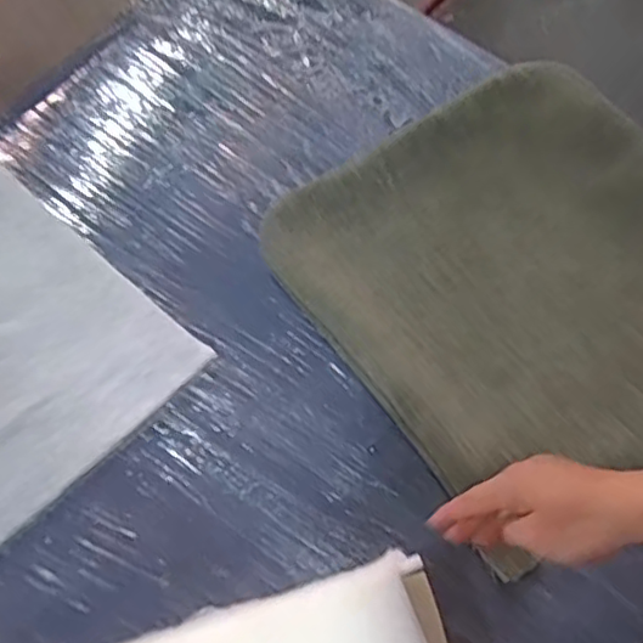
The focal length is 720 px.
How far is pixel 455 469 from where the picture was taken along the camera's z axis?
26.13 inches

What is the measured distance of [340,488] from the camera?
678mm

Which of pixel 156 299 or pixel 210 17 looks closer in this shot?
pixel 156 299

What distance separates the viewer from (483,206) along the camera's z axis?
0.807 meters

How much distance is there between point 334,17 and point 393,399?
51.9cm

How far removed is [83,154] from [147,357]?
0.280 meters

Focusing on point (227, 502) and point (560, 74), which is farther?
point (560, 74)

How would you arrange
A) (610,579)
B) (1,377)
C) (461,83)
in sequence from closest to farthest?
(610,579) → (1,377) → (461,83)

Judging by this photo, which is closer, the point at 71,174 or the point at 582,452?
the point at 582,452

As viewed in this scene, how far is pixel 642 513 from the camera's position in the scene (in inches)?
17.39

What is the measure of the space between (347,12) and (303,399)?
1.714 ft

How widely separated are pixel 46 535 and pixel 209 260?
31.6cm

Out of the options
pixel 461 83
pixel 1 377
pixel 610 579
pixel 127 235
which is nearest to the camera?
pixel 610 579

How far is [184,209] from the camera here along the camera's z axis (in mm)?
826

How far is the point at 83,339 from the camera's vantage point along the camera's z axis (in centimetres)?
73.7

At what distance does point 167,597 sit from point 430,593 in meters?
0.234

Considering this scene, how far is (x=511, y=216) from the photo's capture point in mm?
805

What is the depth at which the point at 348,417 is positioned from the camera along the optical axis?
0.705 m

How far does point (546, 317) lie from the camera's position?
0.756 metres

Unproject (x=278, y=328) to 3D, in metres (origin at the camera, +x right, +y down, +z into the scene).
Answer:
(-0.043, 0.008, 0.748)

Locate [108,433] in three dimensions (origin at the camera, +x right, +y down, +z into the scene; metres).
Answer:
(-0.201, 0.107, 0.701)

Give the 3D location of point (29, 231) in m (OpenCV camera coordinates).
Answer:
(-0.305, -0.093, 0.794)

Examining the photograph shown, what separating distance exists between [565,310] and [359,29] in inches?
17.46
